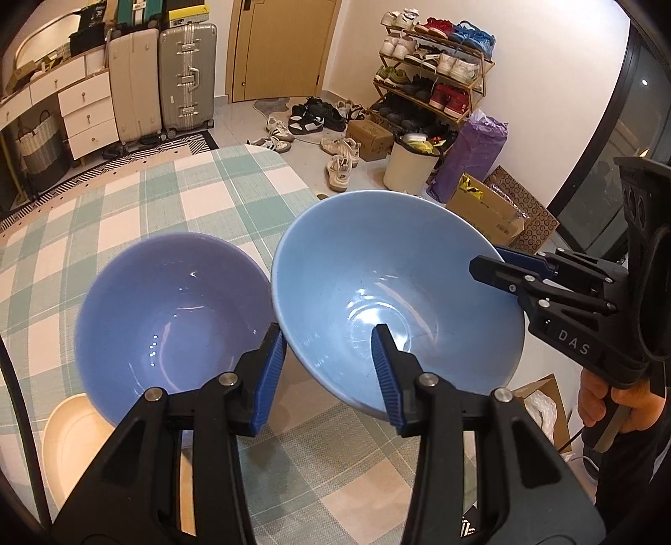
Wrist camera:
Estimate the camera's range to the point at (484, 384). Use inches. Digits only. 5.0
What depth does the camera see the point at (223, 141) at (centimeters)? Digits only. 147.1
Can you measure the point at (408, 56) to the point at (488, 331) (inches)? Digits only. 66.0
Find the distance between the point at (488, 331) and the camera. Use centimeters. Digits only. 15.5
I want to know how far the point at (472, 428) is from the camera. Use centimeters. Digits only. 6.0
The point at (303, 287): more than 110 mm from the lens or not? Yes.
